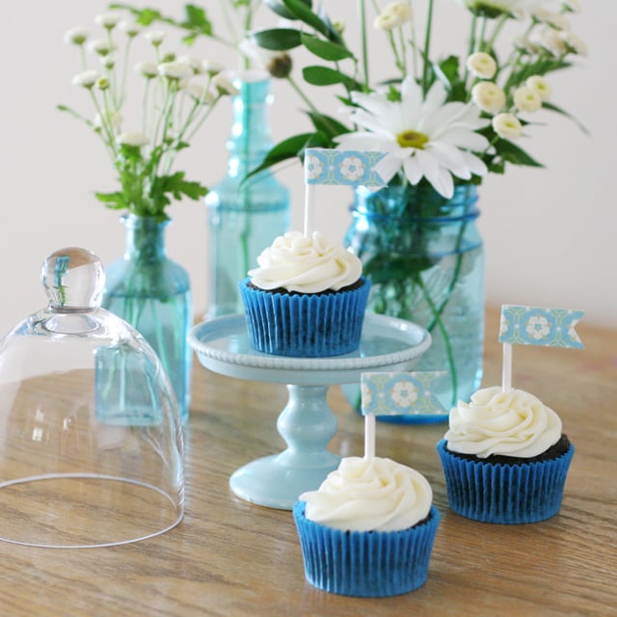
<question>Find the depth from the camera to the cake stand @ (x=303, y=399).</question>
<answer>The cake stand @ (x=303, y=399) is at a depth of 0.96 meters.</answer>
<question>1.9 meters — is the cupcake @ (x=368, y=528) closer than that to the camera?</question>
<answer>Yes.</answer>
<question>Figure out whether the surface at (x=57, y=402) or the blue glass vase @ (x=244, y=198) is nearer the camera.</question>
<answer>Depth-wise, of the blue glass vase @ (x=244, y=198) and the surface at (x=57, y=402), the nearer is the surface at (x=57, y=402).</answer>
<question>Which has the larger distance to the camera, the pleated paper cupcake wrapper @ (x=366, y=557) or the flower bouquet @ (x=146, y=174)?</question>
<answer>Between the pleated paper cupcake wrapper @ (x=366, y=557) and the flower bouquet @ (x=146, y=174), the more distant from the lens is the flower bouquet.</answer>
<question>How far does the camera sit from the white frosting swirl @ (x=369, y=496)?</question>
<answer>Relative to the camera, the white frosting swirl @ (x=369, y=496) sits at a depth of 0.82 meters.</answer>
